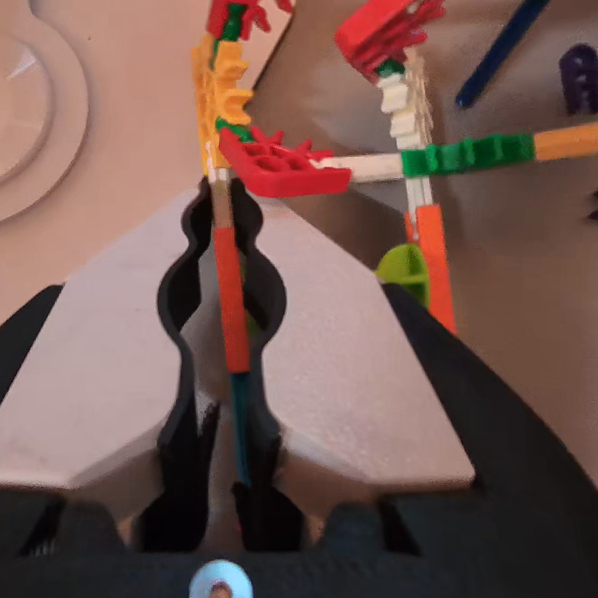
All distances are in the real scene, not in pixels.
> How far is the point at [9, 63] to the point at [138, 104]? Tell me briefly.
Around 4.7 cm, point to point.
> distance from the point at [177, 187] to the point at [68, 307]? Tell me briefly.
~9.3 cm
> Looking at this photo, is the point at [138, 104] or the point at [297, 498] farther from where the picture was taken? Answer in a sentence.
The point at [138, 104] is further.
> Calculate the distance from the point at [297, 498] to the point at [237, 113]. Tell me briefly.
Just about 9.4 cm.
